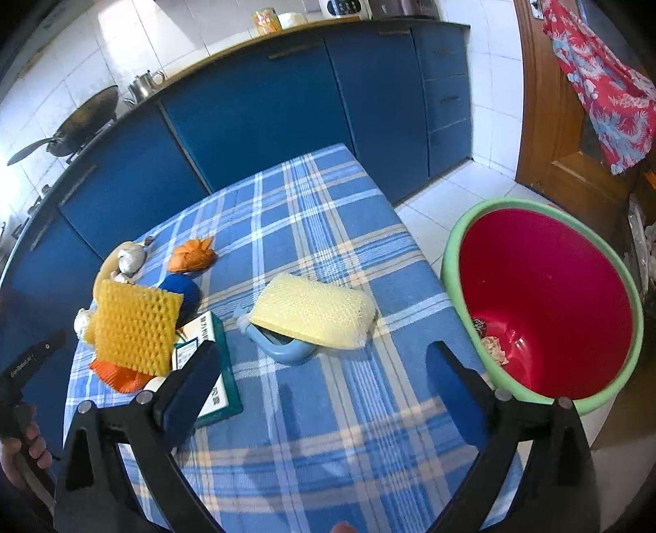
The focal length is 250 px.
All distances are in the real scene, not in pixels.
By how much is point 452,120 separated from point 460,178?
308 mm

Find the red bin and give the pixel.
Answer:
[545, 312]

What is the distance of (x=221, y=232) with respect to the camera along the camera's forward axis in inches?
12.05

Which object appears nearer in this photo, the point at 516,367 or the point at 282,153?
the point at 516,367

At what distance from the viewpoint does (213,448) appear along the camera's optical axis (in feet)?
0.457

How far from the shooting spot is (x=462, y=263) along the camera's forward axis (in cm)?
23.9

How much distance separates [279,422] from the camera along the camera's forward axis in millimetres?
146

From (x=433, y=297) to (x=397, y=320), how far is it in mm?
32

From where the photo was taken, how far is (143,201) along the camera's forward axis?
506mm

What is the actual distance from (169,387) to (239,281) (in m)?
0.177

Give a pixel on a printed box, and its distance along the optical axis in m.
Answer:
(217, 396), 0.146 m

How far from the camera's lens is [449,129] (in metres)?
0.934

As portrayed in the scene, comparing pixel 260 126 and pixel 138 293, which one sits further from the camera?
pixel 260 126

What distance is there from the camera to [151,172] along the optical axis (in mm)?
478

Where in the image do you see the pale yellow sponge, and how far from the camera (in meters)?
[314, 310], 0.167 meters

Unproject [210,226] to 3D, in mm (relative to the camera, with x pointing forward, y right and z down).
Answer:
(324, -163, -63)

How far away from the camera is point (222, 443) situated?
14.1 cm

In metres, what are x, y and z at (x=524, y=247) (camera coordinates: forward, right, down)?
(0.257, 0.264, -0.031)

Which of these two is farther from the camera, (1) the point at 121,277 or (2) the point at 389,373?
(1) the point at 121,277

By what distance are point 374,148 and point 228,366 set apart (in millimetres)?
845
